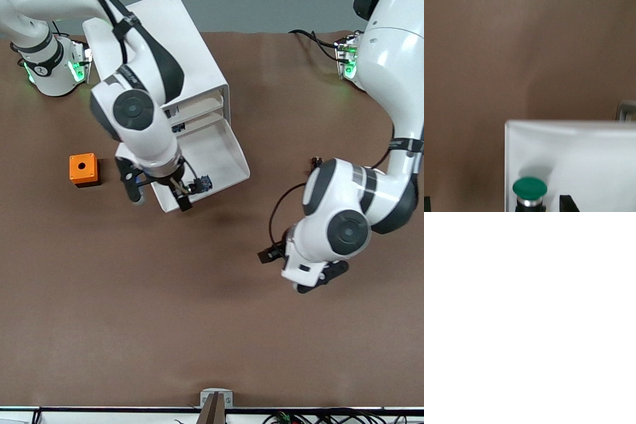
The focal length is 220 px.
To reach the button @ (x=530, y=209), the hand has to go right.
The distance between the lens and the button @ (x=530, y=209) is 223 mm.
